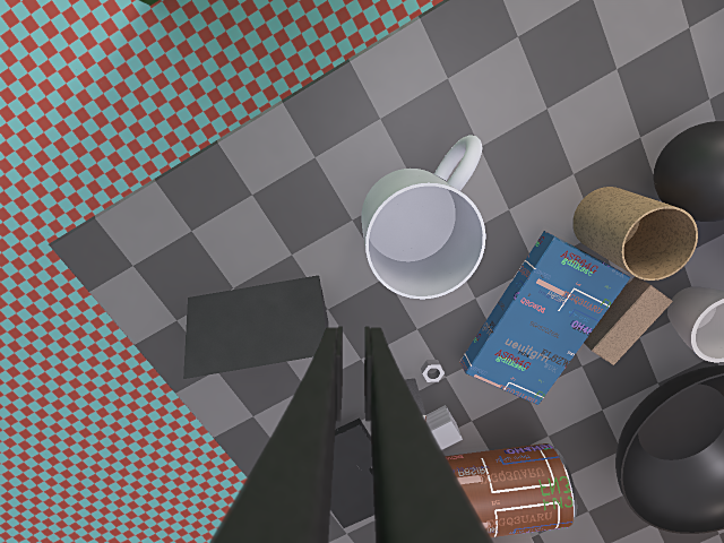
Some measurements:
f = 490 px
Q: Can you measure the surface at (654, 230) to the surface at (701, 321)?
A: 11.1 cm
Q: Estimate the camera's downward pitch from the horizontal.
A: 70 degrees
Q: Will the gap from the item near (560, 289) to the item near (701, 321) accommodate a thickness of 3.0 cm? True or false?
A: true
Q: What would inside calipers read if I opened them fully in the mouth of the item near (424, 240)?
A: 7.0 cm
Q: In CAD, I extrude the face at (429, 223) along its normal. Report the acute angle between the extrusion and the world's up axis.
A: 0 degrees
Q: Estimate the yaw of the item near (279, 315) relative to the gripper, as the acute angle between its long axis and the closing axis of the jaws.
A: 10 degrees
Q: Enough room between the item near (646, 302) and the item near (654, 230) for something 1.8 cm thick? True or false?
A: true
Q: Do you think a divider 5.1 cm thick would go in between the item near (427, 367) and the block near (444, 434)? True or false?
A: false
